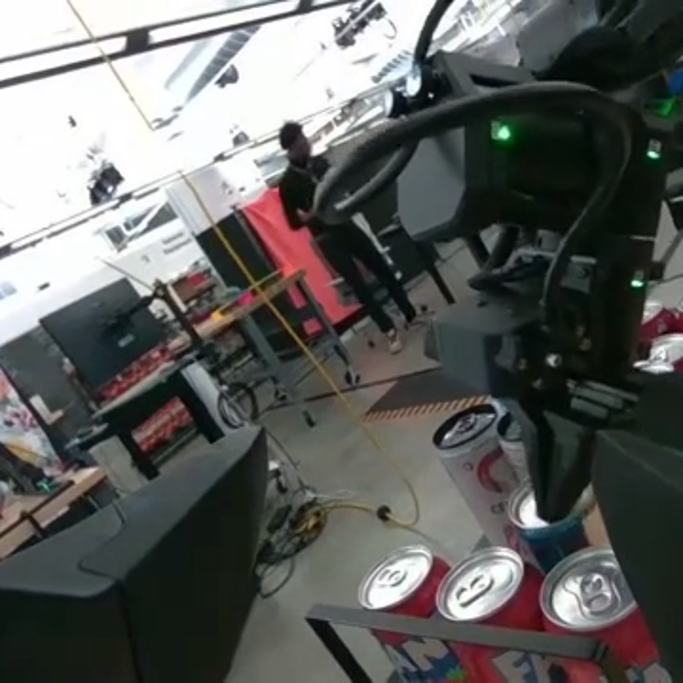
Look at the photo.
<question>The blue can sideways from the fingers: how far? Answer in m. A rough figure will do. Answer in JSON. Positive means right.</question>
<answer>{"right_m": 0.09}</answer>
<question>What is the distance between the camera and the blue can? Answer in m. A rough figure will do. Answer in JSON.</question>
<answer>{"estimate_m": 0.34}</answer>
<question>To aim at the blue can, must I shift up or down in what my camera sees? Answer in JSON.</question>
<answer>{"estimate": "down"}</answer>
